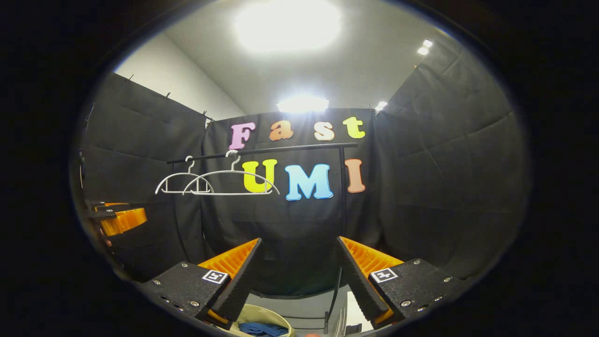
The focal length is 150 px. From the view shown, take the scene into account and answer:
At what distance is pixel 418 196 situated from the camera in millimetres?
626

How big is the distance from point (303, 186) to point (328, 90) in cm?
253.6

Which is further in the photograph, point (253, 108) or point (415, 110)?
point (253, 108)

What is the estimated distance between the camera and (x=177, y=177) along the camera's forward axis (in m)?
0.931

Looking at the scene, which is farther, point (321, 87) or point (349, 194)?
point (321, 87)

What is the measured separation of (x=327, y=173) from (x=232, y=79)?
2.637 meters

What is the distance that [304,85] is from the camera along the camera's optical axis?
8.150ft

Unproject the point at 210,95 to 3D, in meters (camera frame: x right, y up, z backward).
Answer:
(-1.717, 1.666, -2.142)

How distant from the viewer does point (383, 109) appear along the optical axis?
103.0cm

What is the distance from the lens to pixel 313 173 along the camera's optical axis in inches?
44.20

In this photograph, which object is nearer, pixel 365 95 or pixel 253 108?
pixel 365 95

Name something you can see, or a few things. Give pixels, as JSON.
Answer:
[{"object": "hamper", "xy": [261, 318]}]

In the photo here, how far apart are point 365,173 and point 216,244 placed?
1376mm

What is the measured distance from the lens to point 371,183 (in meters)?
1.065

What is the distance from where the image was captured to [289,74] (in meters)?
2.146

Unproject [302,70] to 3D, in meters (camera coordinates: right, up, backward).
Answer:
(0.028, 1.980, -2.033)

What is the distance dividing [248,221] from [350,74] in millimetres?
2867

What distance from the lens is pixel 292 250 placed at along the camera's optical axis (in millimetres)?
928
